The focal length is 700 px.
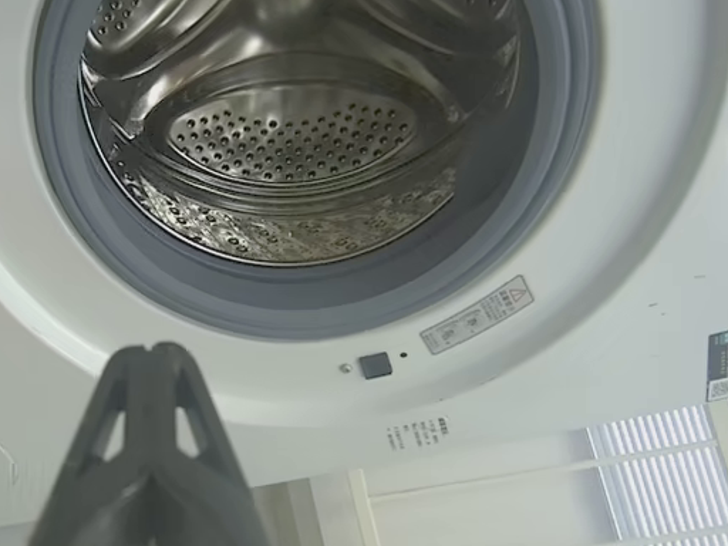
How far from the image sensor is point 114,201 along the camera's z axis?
0.481 m

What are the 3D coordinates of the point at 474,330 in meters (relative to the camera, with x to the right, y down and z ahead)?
(0.077, 0.044, 0.549)

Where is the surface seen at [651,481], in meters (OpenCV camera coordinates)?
(0.895, 0.672, 2.455)

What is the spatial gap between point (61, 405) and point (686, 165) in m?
0.476

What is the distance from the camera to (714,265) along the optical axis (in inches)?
20.50

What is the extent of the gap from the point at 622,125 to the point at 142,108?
1.797 feet

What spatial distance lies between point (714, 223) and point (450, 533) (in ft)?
7.162

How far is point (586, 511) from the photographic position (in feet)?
8.086

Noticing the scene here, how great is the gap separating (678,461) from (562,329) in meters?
2.159

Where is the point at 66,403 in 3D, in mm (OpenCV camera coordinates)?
(-246, 109, 538)

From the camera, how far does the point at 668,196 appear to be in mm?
493

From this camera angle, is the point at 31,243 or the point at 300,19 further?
the point at 300,19

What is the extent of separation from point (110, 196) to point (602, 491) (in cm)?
232.3

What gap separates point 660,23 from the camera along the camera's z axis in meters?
0.435

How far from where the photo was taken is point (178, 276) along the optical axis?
0.511 m

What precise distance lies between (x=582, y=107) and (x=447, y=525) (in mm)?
2241

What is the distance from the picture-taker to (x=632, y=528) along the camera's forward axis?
8.086ft

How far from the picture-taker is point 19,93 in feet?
1.365

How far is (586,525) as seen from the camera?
2.465 metres

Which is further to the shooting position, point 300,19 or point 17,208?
point 300,19

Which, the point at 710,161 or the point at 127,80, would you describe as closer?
the point at 710,161
